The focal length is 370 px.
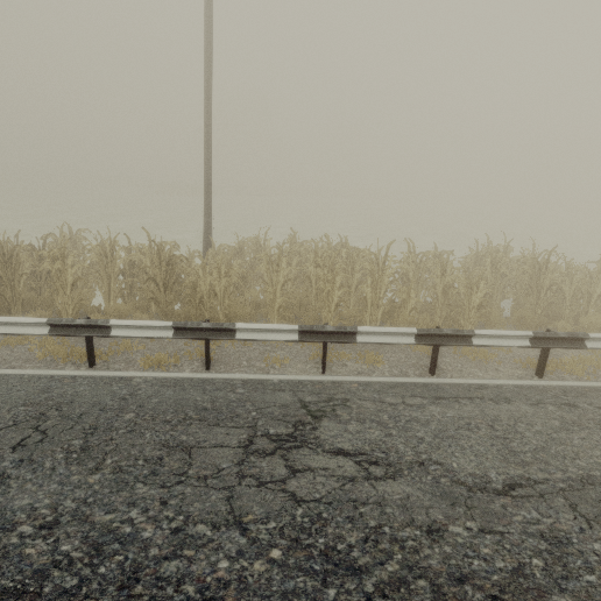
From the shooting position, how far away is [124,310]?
7.93 metres

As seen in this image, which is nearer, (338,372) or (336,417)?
(336,417)

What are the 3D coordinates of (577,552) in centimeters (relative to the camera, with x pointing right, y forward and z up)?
(246, 345, -224)

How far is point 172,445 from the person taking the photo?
447 cm

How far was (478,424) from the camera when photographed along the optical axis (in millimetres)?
5219

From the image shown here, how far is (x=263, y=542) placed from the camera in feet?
11.1

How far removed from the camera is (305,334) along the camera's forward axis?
6277 mm

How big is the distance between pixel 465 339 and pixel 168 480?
503 cm

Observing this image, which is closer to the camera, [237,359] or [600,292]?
[237,359]

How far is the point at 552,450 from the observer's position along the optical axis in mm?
4774

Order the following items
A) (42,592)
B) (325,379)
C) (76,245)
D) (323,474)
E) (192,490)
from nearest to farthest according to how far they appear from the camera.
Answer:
(42,592) → (192,490) → (323,474) → (325,379) → (76,245)

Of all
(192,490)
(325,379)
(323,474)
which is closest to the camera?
(192,490)

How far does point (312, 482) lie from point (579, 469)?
3.13m

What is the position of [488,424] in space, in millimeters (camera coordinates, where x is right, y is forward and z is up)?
(2580, 5232, -1692)

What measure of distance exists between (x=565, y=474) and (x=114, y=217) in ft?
112

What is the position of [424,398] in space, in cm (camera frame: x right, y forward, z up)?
(189, 580, -149)

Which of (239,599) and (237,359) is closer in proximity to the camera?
(239,599)

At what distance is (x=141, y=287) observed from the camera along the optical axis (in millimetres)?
9060

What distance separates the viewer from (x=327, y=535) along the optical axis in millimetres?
3470

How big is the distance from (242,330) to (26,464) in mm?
3179

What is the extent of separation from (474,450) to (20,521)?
484cm
